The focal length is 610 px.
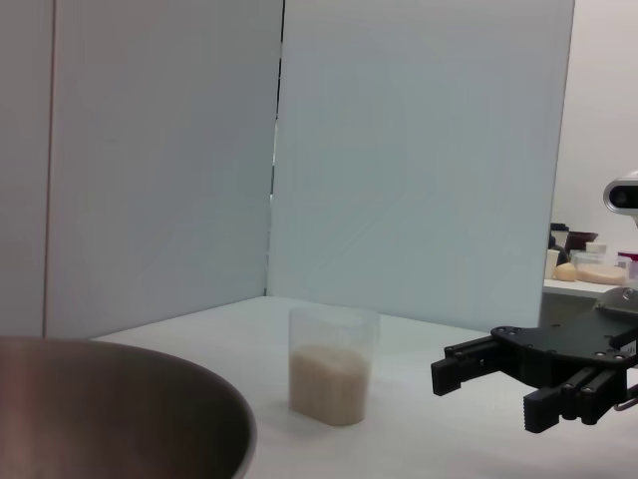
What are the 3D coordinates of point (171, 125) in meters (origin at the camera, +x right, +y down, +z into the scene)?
(-0.159, -0.133, 0.693)

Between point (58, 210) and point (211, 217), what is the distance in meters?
0.233

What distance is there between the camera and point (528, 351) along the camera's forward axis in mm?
351

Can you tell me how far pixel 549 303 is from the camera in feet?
5.050

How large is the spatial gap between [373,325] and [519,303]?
37.3 cm

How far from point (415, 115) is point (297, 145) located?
17.6cm

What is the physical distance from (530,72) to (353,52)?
0.771 ft

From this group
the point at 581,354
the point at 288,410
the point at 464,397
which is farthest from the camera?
the point at 464,397

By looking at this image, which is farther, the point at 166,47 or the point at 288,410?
the point at 166,47

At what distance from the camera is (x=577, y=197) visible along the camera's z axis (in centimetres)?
205.7

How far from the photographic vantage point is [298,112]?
2.881 feet

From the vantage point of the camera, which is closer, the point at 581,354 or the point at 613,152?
the point at 581,354

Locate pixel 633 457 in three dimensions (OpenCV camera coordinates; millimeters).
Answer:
(225, 151, 429)

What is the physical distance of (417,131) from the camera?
807 mm

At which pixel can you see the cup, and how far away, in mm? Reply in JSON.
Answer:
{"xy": [331, 364], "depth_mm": 443}

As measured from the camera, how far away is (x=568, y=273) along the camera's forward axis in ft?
5.497

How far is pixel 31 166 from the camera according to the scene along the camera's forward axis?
540 millimetres

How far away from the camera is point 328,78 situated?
2.808 ft
